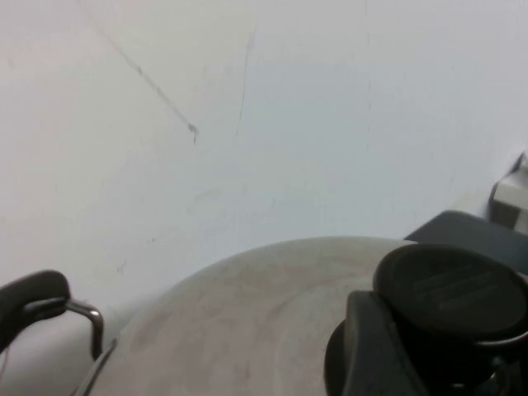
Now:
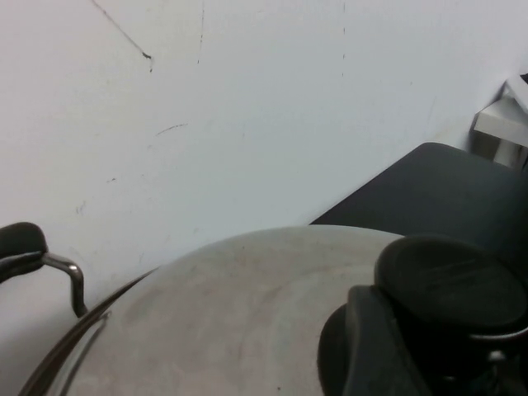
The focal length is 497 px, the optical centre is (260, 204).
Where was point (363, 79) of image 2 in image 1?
[386, 151]
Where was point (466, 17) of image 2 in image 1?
[482, 95]
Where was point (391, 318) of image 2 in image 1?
on the gripper
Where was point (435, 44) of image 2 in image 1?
[452, 120]
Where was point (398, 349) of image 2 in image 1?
on the gripper
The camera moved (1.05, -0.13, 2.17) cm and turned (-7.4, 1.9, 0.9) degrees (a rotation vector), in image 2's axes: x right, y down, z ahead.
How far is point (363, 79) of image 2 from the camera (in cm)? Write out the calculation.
In image 1: (386, 151)
Lens distortion: small
With the camera's turn undone = (386, 151) rotated by (7.4, -1.9, -0.9) degrees = (370, 84)
Shift in x = 370 − 363 = 7 px, too small to triangulate
Depth by eye ≈ 43.8 cm
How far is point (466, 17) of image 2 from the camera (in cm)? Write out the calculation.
In image 1: (482, 95)
Lens distortion: small
With the camera's turn undone = (482, 95) rotated by (7.4, -1.9, -0.9) degrees = (468, 24)
Shift in y = 24 − 17 = 7 px, too small to triangulate
Depth by eye ≈ 53.9 cm
